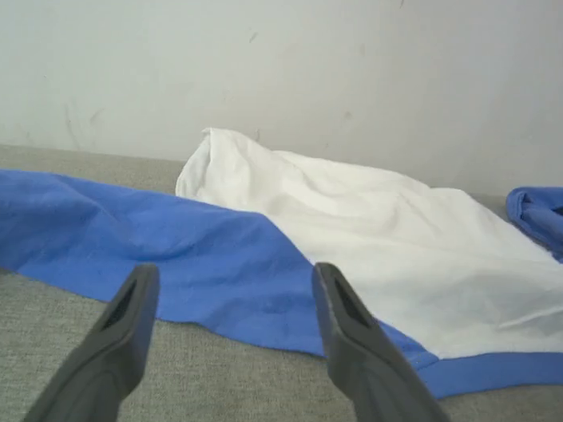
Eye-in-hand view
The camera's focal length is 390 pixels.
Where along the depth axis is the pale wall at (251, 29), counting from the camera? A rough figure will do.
Approximately 50 cm

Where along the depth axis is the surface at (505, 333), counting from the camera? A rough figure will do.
Approximately 25 cm

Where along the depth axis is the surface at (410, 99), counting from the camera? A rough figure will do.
Approximately 59 cm

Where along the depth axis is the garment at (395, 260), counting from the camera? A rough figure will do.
Approximately 26 cm

